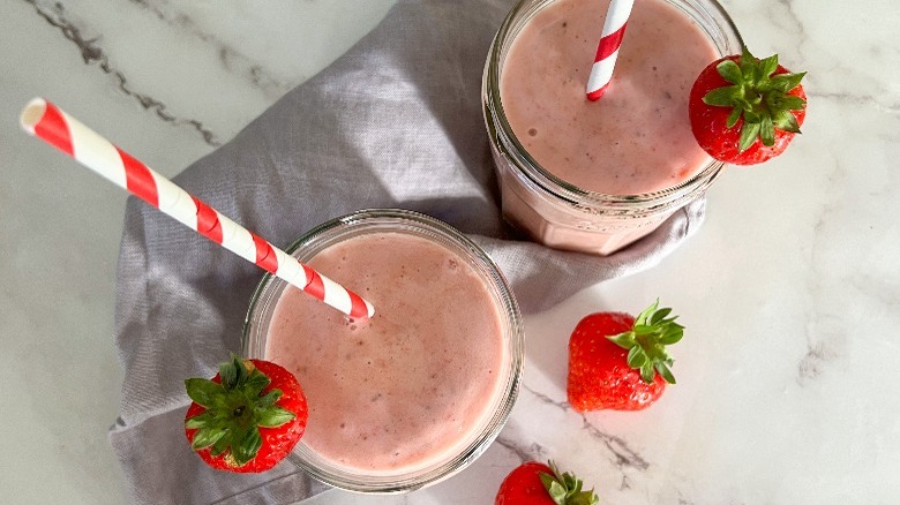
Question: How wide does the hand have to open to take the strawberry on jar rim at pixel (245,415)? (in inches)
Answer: About 1.4 in.

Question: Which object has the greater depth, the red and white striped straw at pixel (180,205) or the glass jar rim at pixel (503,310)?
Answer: The glass jar rim.

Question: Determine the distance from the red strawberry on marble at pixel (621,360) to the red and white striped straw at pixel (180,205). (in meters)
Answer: About 0.167 m.

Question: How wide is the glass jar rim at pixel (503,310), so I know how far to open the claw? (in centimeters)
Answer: About 8.6 cm.

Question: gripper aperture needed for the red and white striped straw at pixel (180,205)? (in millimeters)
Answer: About 6 mm.

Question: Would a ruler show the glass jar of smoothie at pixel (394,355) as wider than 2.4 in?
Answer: Yep.

